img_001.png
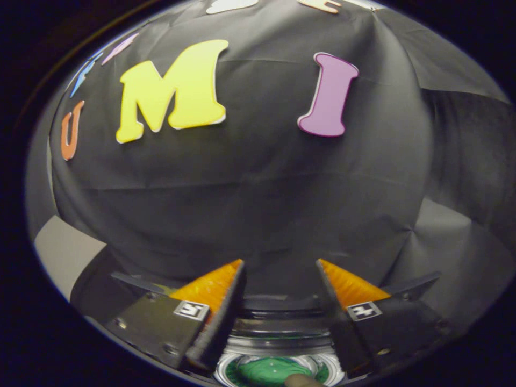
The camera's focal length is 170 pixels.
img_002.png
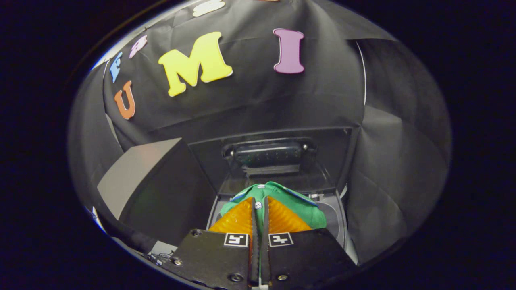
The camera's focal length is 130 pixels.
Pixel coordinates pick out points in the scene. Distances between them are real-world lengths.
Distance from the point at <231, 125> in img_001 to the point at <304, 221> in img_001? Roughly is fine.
37 centimeters

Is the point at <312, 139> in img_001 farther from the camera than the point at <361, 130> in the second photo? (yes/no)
no

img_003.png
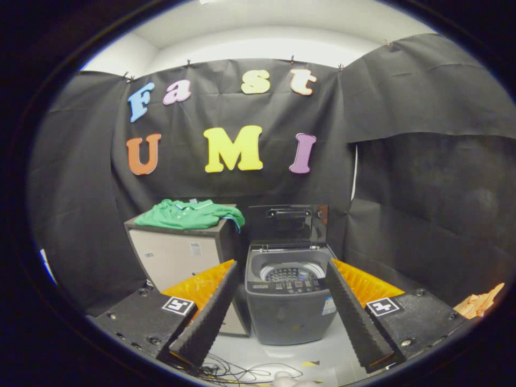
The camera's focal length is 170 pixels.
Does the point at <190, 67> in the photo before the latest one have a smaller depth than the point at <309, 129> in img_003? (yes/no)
yes

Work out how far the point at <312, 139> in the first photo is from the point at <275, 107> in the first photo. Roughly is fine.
13 centimeters

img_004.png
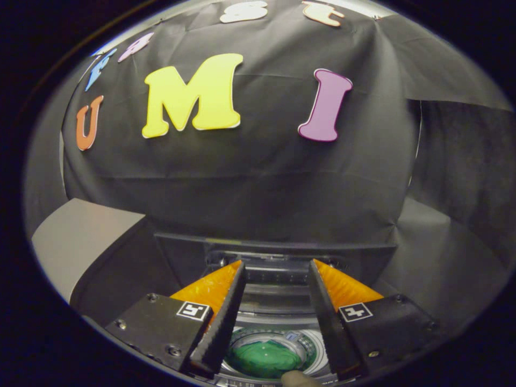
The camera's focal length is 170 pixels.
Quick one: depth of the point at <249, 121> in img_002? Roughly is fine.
61 centimeters

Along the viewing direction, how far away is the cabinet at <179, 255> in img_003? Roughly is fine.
52 centimeters

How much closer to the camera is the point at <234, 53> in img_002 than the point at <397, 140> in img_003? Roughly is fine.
21 centimeters

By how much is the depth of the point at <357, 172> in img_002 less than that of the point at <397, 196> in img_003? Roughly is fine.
10 centimeters

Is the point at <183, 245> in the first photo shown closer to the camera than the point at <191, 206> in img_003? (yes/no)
yes

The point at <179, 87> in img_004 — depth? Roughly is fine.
39 centimeters

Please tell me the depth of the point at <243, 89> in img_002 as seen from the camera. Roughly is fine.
51 centimeters

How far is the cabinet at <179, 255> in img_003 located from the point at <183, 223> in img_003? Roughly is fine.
14 centimeters

